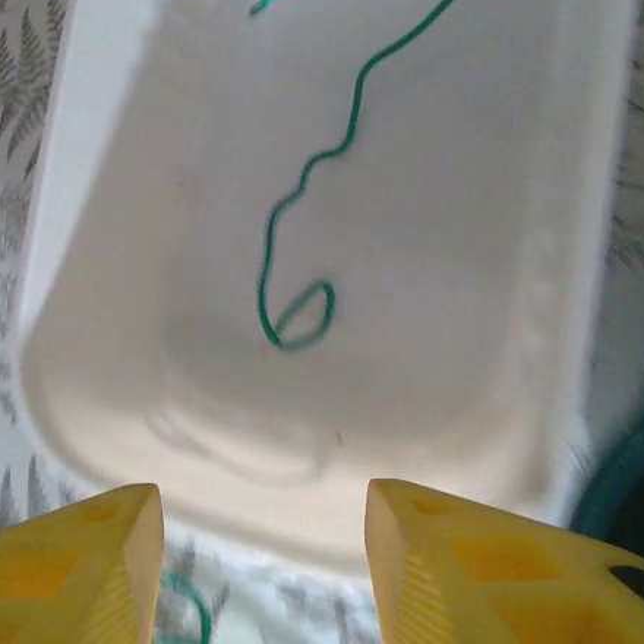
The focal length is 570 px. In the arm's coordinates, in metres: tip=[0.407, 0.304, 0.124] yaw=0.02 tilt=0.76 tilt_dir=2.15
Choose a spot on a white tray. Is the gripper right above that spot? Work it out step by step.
White tray: pixel (455, 227)
Where the gripper would land: (407, 451)
Gap right in the image ≈ 0.021 m
Gap up in the image ≈ 0.073 m
Image right, in the arm's axes = (cos(yaw), sin(yaw)) = (cos(0.02), sin(0.02)) = (1.000, 0.020)
Image up, in the arm's axes = (-sin(yaw), cos(yaw)) = (-0.020, 1.000)
Move = gap right * image right + gap up * image up = 0.021 * (1.000, 0.020) + 0.073 * (-0.020, 1.000) = (0.020, 0.073) m
New position = tip + move = (0.407, 0.304) + (0.020, 0.073) = (0.427, 0.377) m
Distance to move = sqrt(0.020^2 + 0.073^2) = 0.076 m
Lined up (within 0.02 m)? 0.076 >= 0.02, so no
